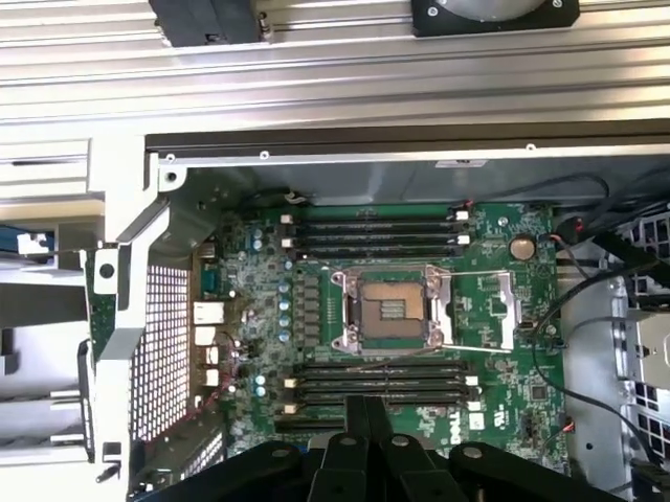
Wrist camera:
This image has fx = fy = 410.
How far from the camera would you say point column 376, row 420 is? About 12.5 cm
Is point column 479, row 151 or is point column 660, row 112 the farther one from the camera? Point column 660, row 112
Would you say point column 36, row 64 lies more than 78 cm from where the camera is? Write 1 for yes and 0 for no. 0
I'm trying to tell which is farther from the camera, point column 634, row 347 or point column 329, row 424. Point column 329, row 424
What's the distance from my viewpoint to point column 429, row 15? About 39.3 cm
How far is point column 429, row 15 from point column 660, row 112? About 23.4 cm
